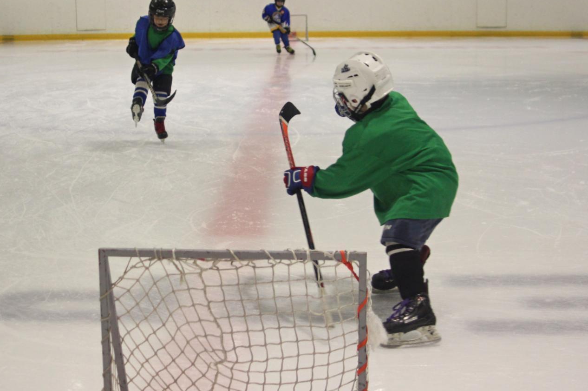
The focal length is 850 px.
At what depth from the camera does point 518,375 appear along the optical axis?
92.5 inches

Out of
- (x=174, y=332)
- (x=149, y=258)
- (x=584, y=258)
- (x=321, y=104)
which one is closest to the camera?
(x=149, y=258)

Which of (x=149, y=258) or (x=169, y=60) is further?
(x=169, y=60)

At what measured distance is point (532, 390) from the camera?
226cm

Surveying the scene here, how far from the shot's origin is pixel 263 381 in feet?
7.48

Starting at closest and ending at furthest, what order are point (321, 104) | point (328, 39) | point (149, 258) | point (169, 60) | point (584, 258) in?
1. point (149, 258)
2. point (584, 258)
3. point (169, 60)
4. point (321, 104)
5. point (328, 39)

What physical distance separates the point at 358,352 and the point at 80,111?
5542 mm

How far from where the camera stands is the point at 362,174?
101 inches

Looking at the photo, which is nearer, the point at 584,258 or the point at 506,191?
the point at 584,258

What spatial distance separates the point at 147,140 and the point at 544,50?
791cm

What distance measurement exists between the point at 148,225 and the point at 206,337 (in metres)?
1.50

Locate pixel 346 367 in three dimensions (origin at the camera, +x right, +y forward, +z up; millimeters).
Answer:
(149, 2433, -490)

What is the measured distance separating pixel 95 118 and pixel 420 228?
454 centimetres

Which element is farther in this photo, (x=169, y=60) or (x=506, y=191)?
(x=169, y=60)

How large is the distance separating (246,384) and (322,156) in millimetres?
3104

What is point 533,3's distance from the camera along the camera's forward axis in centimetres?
1470

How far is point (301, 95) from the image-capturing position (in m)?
7.73

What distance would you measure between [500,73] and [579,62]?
1.60 meters

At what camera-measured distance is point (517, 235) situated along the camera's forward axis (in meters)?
3.67

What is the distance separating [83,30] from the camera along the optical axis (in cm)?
1463

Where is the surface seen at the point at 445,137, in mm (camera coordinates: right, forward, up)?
(1017, 5777, 391)

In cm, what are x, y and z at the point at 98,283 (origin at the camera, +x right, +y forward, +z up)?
(-73, 314, -33)

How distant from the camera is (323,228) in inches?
150
